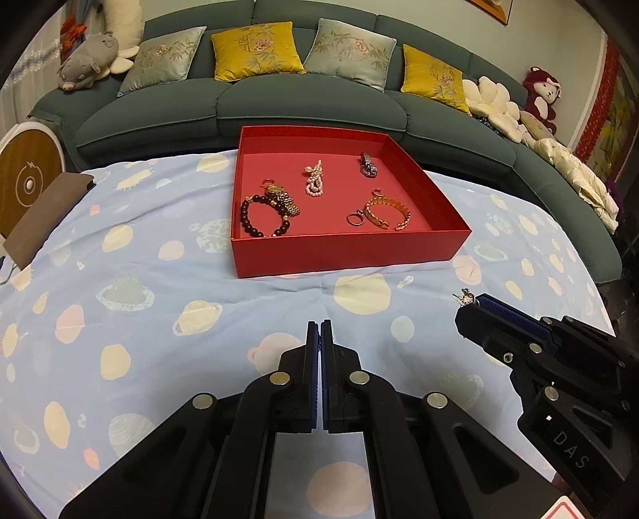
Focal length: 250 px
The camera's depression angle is 50°.
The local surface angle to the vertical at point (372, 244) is 0°.
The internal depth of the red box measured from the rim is 0.047m.
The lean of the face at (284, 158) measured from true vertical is 86°.
